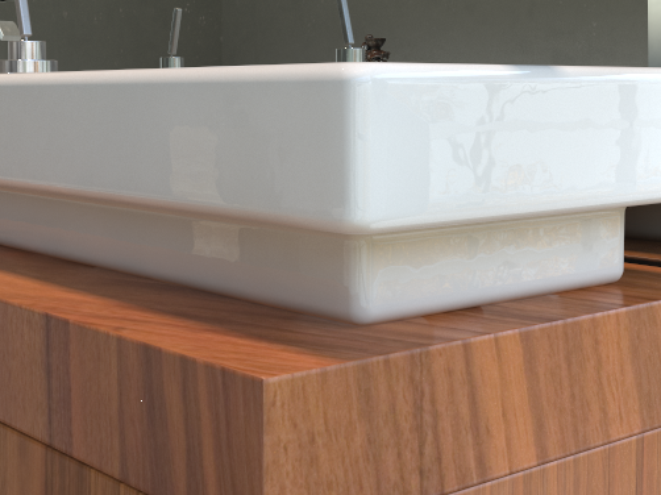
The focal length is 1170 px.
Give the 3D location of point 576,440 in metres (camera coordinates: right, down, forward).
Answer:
(0.15, 0.11, 0.72)

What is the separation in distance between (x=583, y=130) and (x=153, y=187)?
0.26 m

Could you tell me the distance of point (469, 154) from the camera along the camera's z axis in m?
0.63

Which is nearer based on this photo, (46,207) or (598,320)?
(598,320)

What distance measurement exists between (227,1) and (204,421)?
81 centimetres

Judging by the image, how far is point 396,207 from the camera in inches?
23.6

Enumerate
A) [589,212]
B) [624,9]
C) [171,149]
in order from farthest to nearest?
[624,9] → [589,212] → [171,149]

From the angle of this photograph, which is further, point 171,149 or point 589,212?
point 589,212

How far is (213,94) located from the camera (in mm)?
662

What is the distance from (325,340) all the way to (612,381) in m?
0.20

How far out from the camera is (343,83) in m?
0.58

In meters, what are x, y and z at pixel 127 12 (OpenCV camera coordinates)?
(-0.26, -0.30, 1.47)

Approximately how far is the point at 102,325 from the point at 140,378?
0.17ft

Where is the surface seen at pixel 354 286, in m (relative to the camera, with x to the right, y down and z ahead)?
(0.01, 0.02, 0.66)

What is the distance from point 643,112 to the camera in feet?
2.41

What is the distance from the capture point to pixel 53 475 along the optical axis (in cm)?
72

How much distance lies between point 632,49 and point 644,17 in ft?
0.09

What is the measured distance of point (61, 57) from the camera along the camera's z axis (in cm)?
161

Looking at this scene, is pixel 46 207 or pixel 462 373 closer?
pixel 462 373

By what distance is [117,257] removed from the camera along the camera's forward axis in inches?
33.5

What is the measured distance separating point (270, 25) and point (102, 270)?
47 centimetres

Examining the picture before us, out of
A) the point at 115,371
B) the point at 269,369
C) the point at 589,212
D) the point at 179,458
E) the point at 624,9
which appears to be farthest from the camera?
the point at 624,9

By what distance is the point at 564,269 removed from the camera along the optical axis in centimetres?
78
